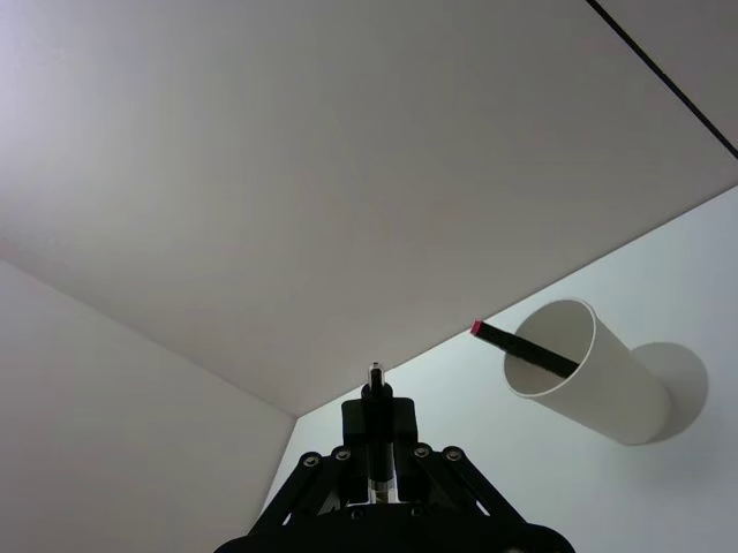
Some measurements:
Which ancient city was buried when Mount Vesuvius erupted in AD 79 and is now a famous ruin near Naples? Pompeii
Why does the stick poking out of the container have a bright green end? Its end is red, not green.
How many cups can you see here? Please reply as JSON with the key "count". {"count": 1}
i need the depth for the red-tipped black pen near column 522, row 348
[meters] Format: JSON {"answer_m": 0.371}
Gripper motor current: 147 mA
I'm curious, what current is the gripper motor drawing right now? 147 mA
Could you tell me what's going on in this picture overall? A black gripper reaches in from the bottom edge of a plain, pale space with light walls. To the right is a white cup with a dark, pen-like stick poking out of it, and the cup casts a soft shadow. A thin black line crosses the top right corner.
